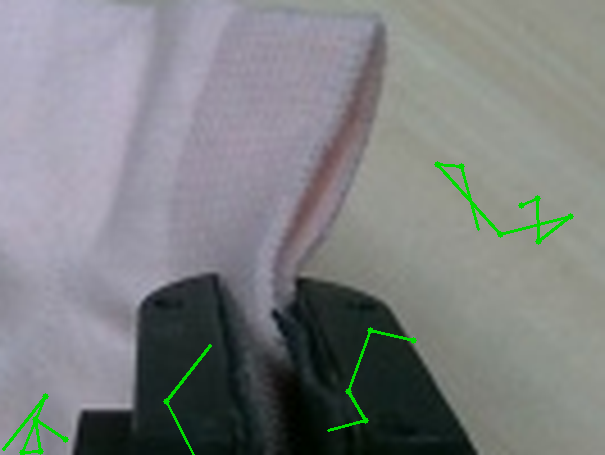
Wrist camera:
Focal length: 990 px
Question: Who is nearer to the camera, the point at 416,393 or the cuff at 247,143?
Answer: point at 416,393

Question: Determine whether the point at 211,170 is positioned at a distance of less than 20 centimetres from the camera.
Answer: Yes

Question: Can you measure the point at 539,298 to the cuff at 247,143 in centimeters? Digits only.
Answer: 12.4

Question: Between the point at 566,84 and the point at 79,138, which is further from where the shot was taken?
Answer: point at 566,84

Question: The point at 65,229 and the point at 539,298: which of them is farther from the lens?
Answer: point at 539,298

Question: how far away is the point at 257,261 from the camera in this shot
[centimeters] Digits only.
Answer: 10.5

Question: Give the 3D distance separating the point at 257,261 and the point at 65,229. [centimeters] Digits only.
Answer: 2.7

